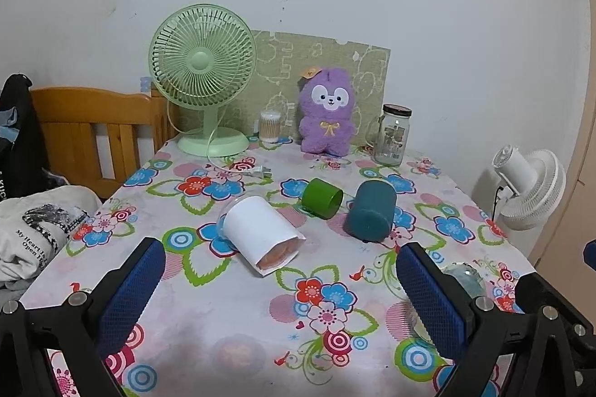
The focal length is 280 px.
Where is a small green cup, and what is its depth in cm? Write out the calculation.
Location: (322, 198)
Edges: (304, 190), (339, 207)
Apparent span = sqrt((339 - 304)**2 + (207 - 190)**2) = 39 px
Actual span ~ 6.1 cm
Distance from the camera = focal length * actual span / apparent span = 280 * 6.1 / 39 = 43.8 cm
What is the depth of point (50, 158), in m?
0.762
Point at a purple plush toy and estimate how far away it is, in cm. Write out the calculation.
Location: (327, 98)
Edges: (302, 112), (352, 112)
Apparent span = 352 - 302 = 50 px
Actual span ~ 12.4 cm
Distance from the camera = focal length * actual span / apparent span = 280 * 12.4 / 50 = 69.4 cm
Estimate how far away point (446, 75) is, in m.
0.696
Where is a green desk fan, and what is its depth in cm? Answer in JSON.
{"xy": [201, 59], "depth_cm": 48.6}
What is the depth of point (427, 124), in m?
0.754
